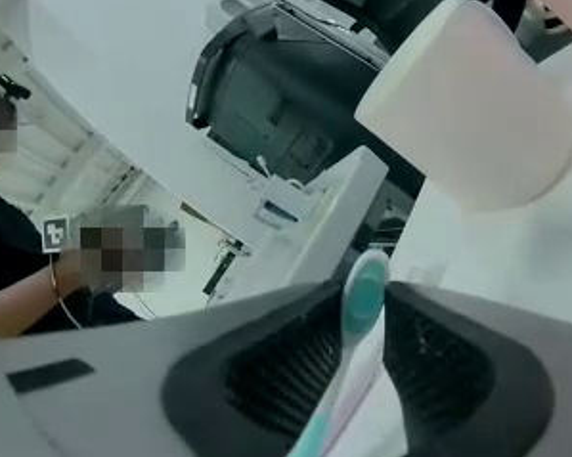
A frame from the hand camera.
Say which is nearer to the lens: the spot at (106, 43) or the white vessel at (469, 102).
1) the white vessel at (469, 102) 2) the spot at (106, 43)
1) the white vessel at (469, 102)
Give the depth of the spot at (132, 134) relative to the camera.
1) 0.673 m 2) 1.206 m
2) 1.206 m
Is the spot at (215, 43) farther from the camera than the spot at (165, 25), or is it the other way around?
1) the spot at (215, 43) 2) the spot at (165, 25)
2) the spot at (165, 25)
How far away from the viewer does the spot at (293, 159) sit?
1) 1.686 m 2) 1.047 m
2) 1.047 m
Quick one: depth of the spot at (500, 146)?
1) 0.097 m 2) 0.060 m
1) 0.097 m
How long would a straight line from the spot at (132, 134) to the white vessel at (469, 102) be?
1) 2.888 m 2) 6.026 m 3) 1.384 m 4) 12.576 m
3) 1.384 m
